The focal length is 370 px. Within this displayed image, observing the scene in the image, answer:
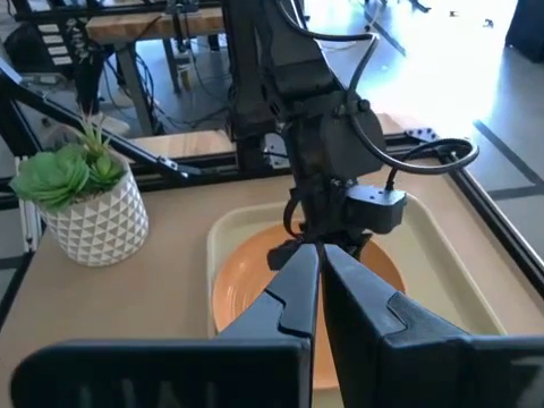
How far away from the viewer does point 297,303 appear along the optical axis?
0.069 metres

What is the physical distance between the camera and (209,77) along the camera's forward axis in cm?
300.8

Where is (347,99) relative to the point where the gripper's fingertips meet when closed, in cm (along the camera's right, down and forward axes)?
(4.4, -10.2, 18.2)

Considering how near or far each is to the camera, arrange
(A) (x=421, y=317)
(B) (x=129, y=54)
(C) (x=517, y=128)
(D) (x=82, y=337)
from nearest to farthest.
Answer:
1. (A) (x=421, y=317)
2. (D) (x=82, y=337)
3. (B) (x=129, y=54)
4. (C) (x=517, y=128)

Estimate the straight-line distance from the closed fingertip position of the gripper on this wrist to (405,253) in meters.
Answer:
0.476

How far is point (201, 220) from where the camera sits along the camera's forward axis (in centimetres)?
64.2

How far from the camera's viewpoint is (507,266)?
0.533 m

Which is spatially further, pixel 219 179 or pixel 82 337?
pixel 219 179

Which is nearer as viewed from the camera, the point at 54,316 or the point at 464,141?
the point at 54,316

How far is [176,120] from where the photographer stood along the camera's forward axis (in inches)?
100.70

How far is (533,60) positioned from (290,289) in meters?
4.184

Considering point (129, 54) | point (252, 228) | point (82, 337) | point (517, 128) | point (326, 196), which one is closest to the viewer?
point (326, 196)

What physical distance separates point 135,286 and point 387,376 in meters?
0.546

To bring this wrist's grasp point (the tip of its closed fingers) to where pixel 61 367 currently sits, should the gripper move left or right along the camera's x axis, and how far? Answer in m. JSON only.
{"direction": "left", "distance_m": 0.035}

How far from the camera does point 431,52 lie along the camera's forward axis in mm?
3451

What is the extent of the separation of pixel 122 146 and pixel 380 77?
289.4cm

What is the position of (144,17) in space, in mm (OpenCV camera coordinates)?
(-523, -768, 1525)

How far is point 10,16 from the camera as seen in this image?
1569 mm

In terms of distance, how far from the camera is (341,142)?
0.291 m

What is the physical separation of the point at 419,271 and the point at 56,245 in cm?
57.6

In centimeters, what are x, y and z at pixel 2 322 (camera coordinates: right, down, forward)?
(-36.7, 16.2, 51.9)

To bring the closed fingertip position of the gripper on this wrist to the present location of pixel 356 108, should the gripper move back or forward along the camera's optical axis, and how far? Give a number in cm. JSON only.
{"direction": "forward", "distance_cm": 18.2}

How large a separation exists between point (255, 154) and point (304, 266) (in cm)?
61.4

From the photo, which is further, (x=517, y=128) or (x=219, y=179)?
(x=517, y=128)

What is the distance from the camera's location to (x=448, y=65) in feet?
10.566

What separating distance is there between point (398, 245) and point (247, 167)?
0.313m

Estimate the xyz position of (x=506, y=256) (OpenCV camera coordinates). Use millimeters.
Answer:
(363, 82, 547)
